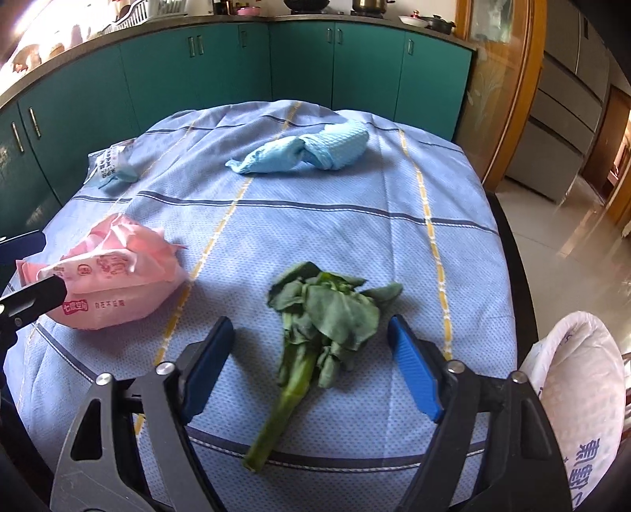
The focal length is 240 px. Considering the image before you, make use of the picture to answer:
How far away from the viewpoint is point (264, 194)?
0.197m

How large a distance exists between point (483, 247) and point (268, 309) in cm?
16.9

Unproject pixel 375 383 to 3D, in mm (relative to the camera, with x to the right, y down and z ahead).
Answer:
(31, 63, 105)

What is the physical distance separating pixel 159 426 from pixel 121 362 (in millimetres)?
95

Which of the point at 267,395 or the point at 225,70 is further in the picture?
the point at 225,70

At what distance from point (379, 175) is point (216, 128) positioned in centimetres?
24.7

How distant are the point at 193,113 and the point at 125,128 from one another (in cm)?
48.0

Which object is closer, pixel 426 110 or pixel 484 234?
pixel 484 234

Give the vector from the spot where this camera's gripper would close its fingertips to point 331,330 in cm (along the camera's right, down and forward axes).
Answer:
(0.7, -0.5, -2.9)

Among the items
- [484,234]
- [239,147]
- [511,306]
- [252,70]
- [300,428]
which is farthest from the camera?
[252,70]

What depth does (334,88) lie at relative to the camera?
1.303 m

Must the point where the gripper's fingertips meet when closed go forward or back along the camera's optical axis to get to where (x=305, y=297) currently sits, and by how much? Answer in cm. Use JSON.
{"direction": "back", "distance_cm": 1.9}

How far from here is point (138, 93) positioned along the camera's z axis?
0.507 meters

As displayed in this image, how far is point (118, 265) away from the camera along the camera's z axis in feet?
0.324

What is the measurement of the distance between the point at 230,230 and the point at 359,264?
9.4 centimetres

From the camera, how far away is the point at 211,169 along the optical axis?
0.221 meters

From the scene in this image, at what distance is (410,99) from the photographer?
3.999ft

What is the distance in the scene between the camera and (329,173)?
21.7cm

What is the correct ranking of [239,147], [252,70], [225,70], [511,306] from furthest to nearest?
[252,70], [225,70], [239,147], [511,306]

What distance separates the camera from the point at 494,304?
0.129m

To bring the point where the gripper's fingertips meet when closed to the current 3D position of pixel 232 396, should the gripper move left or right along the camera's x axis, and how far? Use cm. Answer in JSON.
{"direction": "left", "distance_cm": 4.0}

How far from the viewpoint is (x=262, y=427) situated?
0.295 ft

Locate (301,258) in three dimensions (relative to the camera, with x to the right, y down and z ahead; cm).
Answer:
(-0.7, 0.2, 15.3)

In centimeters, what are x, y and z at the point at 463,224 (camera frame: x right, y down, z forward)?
(12.7, -2.6, 17.5)

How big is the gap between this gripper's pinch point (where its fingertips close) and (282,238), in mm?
62

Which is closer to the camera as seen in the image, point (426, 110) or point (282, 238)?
point (282, 238)

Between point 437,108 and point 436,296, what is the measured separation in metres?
1.615
